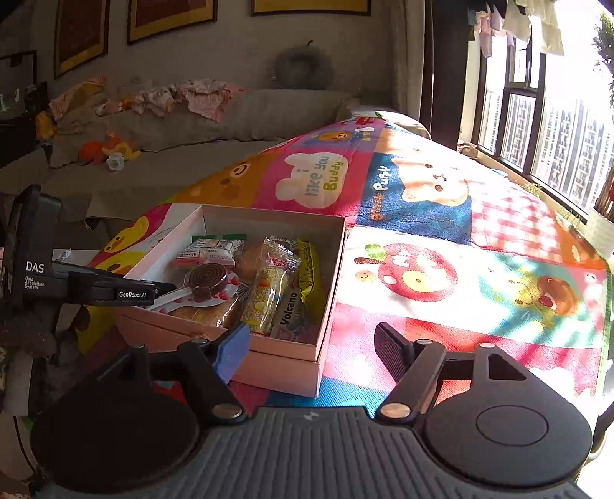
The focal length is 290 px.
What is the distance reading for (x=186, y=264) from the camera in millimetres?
303

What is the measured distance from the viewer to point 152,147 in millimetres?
1418

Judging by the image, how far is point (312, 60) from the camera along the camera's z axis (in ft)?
4.355

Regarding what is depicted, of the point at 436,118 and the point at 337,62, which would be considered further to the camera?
the point at 337,62

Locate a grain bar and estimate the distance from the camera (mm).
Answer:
(268, 291), 265 mm

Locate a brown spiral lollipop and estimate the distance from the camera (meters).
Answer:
(207, 282), 0.267 meters

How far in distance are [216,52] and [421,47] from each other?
46.17 inches

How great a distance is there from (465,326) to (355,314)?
0.129 m

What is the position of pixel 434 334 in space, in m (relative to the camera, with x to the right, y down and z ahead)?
(0.130, 0.078, 0.277)

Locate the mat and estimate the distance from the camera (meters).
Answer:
[441,276], 0.361 meters

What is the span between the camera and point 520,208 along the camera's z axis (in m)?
0.438

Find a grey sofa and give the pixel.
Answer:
[230, 119]

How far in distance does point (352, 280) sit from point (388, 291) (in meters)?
0.048

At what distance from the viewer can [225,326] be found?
24.4 centimetres

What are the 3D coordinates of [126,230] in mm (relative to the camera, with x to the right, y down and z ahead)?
(-435, -68, 567)

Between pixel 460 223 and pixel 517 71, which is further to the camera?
pixel 517 71

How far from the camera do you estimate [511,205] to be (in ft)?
1.452

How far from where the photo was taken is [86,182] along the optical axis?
104.3cm

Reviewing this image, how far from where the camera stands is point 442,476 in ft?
0.118

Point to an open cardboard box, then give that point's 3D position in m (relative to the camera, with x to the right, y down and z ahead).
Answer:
[268,364], at (-0.033, 0.078, 0.202)

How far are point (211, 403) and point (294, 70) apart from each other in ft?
5.587

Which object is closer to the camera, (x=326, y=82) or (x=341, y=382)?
(x=341, y=382)
